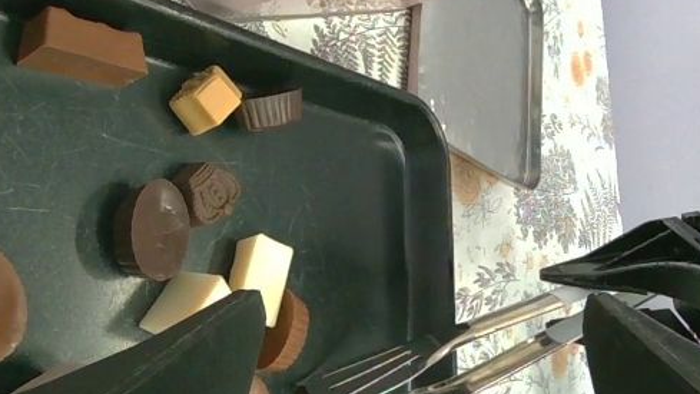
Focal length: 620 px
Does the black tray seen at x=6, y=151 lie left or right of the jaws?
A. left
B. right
A
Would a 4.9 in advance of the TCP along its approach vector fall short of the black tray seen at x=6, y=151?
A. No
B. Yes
A
